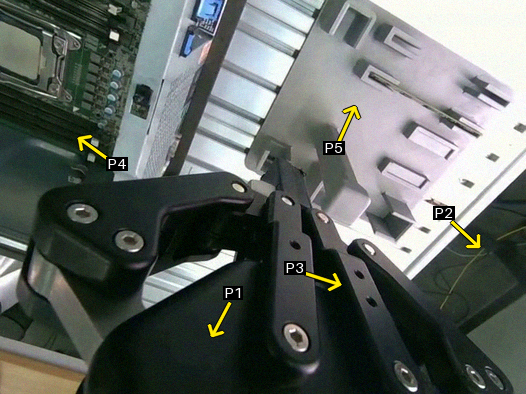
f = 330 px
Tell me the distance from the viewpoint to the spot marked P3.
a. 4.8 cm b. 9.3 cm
b.
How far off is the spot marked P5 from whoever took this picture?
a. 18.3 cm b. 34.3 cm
b.
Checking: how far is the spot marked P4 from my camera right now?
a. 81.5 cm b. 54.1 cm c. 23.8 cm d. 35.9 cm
d.
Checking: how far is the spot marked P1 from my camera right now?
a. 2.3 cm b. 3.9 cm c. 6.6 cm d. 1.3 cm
c.
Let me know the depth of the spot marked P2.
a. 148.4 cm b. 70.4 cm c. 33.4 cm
a.
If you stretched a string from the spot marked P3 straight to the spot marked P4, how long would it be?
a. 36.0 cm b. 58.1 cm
a.
